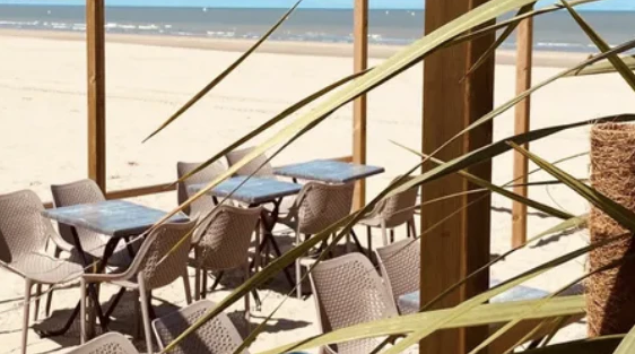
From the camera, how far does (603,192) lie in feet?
3.31

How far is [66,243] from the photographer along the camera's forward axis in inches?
217

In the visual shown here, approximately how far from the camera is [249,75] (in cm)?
2181

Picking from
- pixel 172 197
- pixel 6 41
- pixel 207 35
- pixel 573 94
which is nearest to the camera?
pixel 172 197

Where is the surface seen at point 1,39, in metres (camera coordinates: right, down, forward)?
(-12.09, -5.29, 36.35)

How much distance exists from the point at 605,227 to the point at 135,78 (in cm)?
2053

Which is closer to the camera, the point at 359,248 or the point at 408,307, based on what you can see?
the point at 408,307

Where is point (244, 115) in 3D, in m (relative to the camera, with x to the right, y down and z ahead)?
(-1.16, -0.97, 15.33)

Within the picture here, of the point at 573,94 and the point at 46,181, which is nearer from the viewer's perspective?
the point at 46,181

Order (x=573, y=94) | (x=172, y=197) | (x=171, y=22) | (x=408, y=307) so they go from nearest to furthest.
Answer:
(x=408, y=307) < (x=172, y=197) < (x=573, y=94) < (x=171, y=22)

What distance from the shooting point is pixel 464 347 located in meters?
1.94

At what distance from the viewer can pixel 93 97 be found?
245 inches

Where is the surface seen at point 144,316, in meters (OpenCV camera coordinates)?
(-0.82, 0.66, 4.54)

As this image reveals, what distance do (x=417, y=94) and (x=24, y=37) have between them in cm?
2534

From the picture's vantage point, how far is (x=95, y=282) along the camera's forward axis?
475 cm

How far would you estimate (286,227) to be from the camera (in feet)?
24.4

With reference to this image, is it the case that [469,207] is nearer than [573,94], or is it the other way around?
[469,207]

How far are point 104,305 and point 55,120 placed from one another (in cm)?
931

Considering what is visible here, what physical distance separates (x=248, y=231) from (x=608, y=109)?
11.5 metres

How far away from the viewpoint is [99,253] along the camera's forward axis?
5592 millimetres

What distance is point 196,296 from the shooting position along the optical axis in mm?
5520

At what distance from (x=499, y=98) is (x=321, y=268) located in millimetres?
14117

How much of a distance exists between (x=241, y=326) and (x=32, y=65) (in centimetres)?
2032
